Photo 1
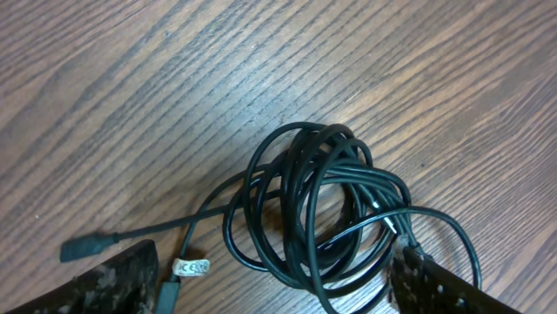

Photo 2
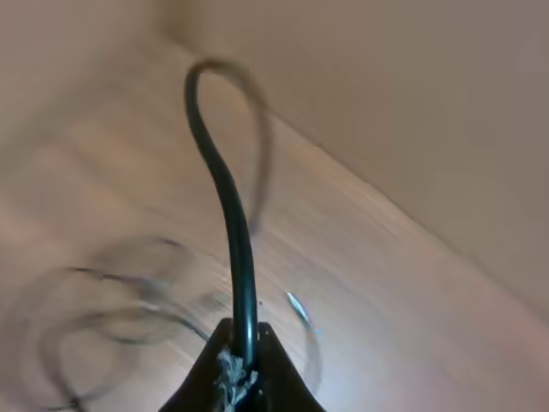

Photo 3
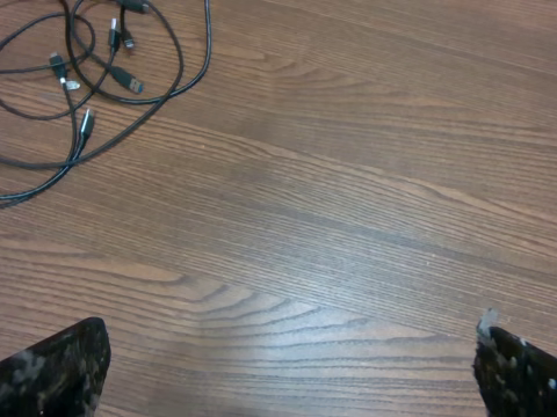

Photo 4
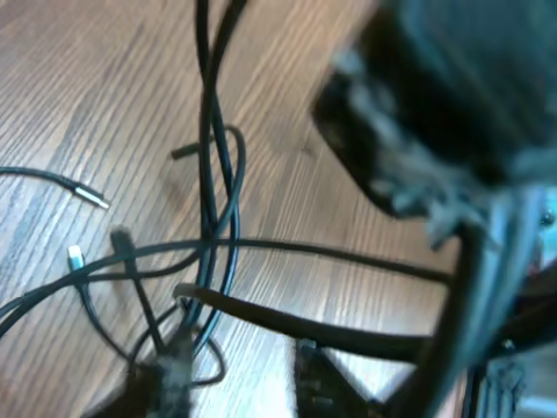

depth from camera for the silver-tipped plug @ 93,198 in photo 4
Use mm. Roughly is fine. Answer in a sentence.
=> It's roughly 298 millimetres from the lens.
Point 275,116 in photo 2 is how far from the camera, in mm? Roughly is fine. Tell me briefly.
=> 623 millimetres, roughly.
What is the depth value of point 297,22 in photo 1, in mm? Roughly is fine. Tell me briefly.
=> 185 millimetres or so.
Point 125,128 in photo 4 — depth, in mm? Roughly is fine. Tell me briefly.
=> Maybe 324 millimetres.
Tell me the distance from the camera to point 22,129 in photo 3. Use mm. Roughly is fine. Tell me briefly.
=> Roughly 405 millimetres from the viewpoint.
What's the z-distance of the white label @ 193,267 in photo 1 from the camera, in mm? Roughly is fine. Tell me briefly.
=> Around 173 millimetres.
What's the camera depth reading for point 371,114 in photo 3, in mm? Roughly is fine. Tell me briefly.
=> 448 millimetres, roughly.
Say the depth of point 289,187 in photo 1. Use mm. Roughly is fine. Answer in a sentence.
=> I'd estimate 148 millimetres.
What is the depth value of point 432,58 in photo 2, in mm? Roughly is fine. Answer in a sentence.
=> It's roughly 420 millimetres from the lens.
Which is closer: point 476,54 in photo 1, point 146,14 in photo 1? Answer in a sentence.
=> Point 146,14 in photo 1 is closest.
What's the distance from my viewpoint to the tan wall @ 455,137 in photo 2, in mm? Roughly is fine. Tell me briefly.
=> 481 millimetres or so.
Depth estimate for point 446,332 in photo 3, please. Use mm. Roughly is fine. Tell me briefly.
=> Approximately 363 millimetres.
